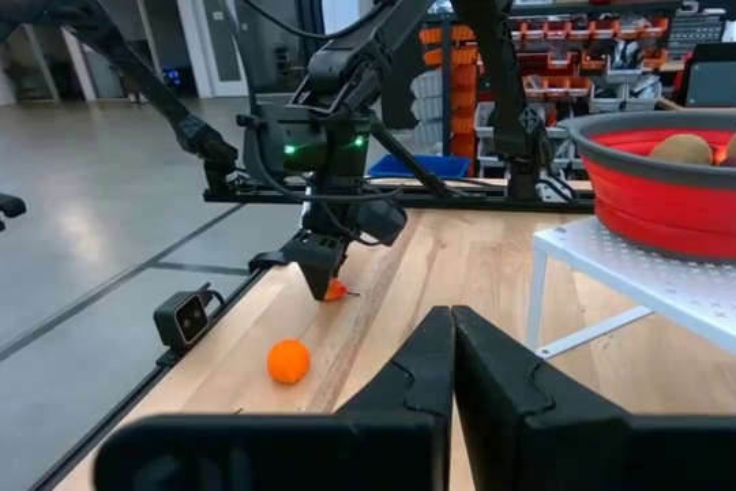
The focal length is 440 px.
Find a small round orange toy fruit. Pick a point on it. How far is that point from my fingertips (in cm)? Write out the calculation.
Where the fingertips would meet: pixel (448, 322), depth ≈ 10.9 cm
Small round orange toy fruit: pixel (289, 353), depth ≈ 42.1 cm
Ahead = object depth − fingertip depth = 42.1 − 10.9 = 31.2 cm
Right of the fingertips ≈ -12.2 cm
Down from the fingertips ≈ 8.4 cm
Distance = √(ahead² + right² + down²) = √(31.2² + (-12.2)² + 8.4²) = 34.5 cm
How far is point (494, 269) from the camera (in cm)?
60.2
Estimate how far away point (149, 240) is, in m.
2.732
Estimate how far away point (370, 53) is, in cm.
44.8
